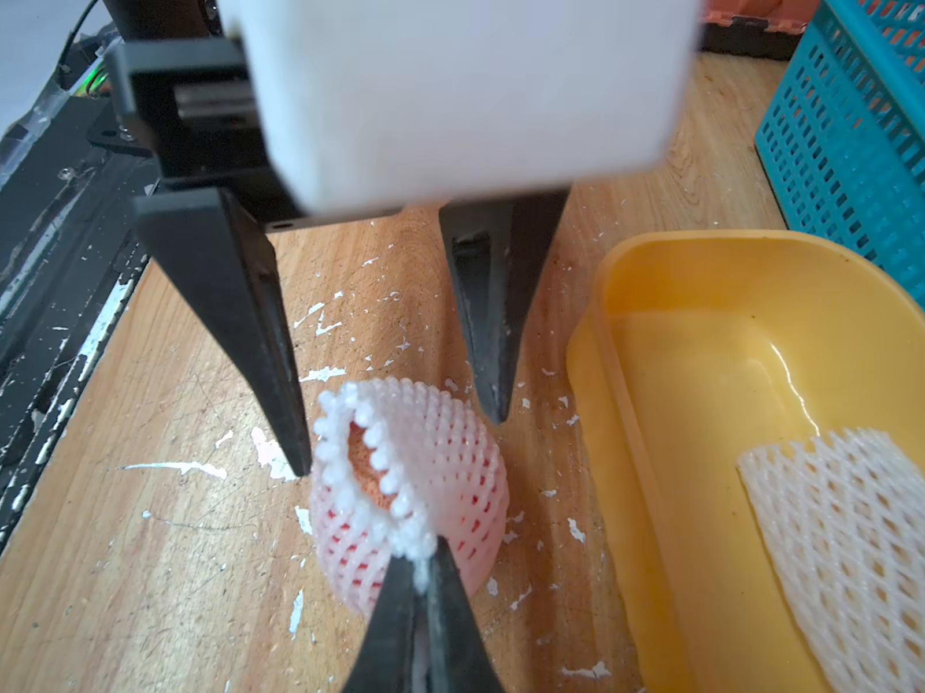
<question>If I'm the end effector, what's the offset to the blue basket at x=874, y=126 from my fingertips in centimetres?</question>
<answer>25.8 to the right, 9.0 up, 18.9 forward</answer>
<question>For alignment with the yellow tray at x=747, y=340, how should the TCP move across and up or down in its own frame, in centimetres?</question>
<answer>20.6 to the right, 2.4 down</answer>
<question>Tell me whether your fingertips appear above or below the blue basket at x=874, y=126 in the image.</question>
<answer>below</answer>
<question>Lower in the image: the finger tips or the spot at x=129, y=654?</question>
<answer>the spot at x=129, y=654</answer>
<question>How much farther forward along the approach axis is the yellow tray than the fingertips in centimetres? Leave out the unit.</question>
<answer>16.0</answer>
